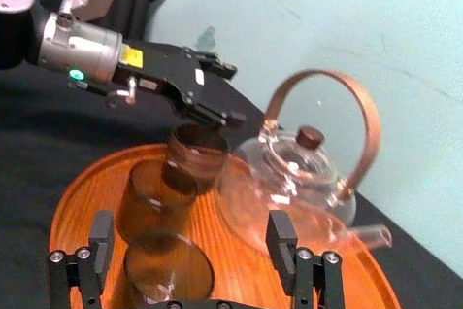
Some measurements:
| the teapot at <280, 169> width across | 12.0cm. |
